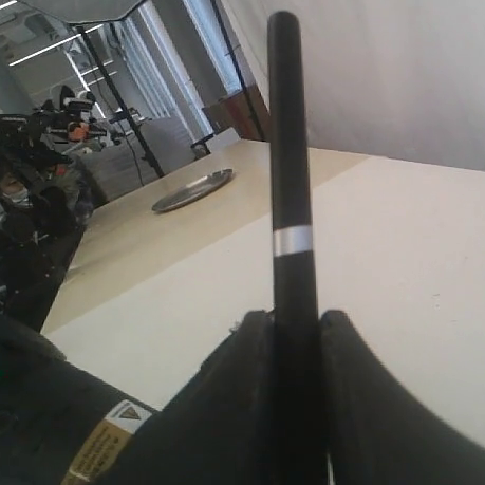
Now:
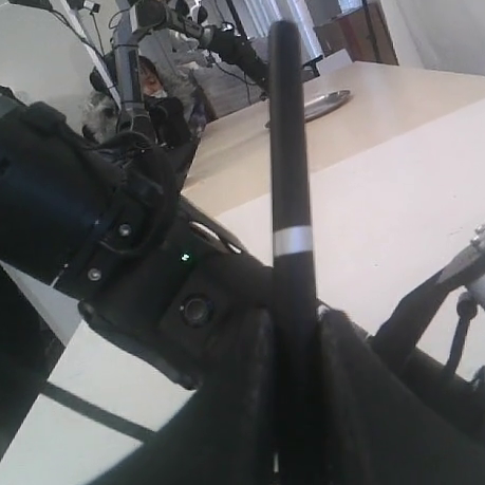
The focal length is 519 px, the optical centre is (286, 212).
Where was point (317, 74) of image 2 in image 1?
[208, 152]
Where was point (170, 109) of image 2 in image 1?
[52, 199]
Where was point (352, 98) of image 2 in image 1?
[235, 176]
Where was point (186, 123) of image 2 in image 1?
[71, 211]
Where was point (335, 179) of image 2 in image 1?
[213, 258]
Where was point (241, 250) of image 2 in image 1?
[59, 356]
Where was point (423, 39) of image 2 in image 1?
hidden
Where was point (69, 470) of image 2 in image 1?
out of view
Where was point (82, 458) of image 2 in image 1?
out of view
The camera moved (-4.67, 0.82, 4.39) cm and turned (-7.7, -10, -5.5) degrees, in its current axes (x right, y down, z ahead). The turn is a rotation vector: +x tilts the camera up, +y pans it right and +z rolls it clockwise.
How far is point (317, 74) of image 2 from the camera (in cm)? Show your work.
Same point in image 1: (208, 152)
Lens distortion: small
Corrected for the turn = (208, 152) rotated by (7.7, 10, 5.5) degrees = (308, 78)
Disparity in x = 308 - 317 = -9 px, too small to triangulate
Depth by eye: about 296.7 cm
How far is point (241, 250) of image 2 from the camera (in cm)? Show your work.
Same point in image 1: (59, 356)
Lens distortion: small
Corrected for the turn = (59, 356) rotated by (7.7, 10, 5.5) degrees = (156, 261)
Disparity in x = 156 - 241 = -85 px
Pixels from centre = 156 - 286 = -130 px
Depth = (focal length * move right - pixels from centre * move ahead) / disparity = (519 * (-4.67) - (-130) * 4.39) / (-85) = (-2423.73 - (-570.7)) / (-85) = -1853.03 / (-85) = 21.8 cm
